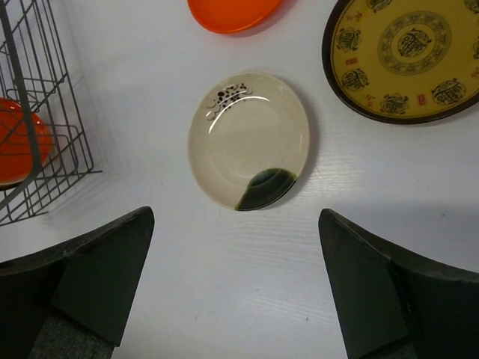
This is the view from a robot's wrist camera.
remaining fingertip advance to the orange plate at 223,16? 28.9 centimetres
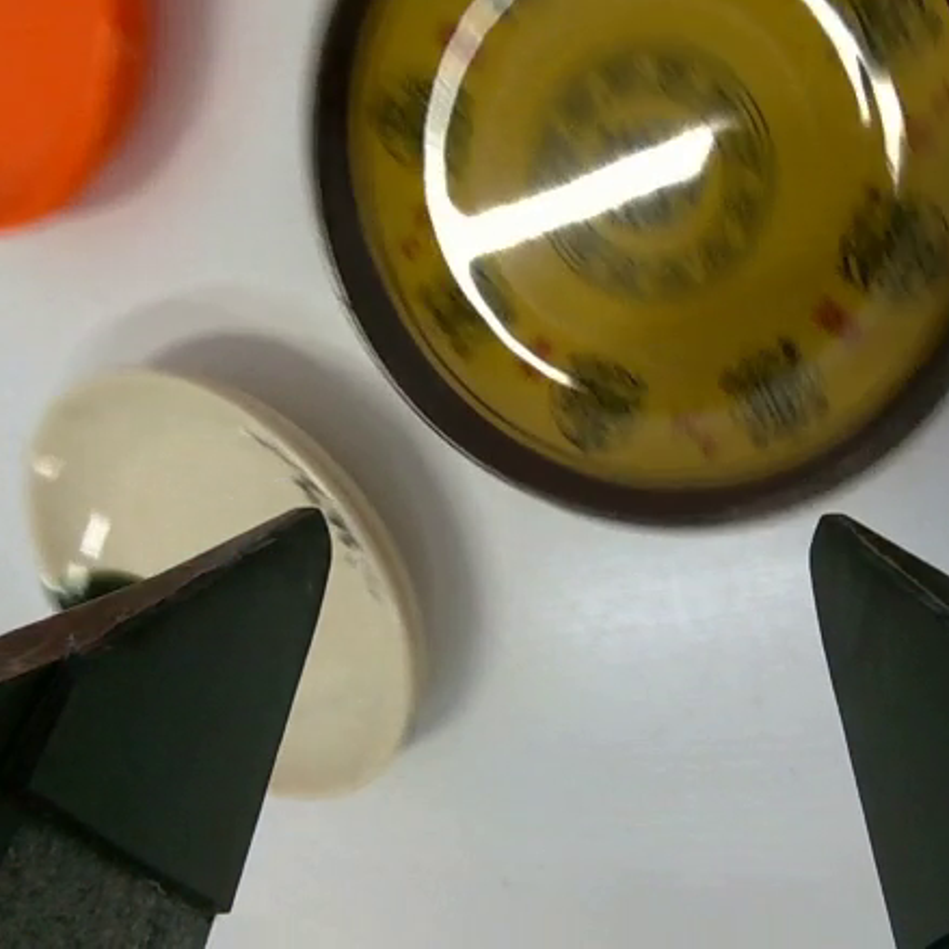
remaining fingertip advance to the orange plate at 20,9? 15.7 centimetres
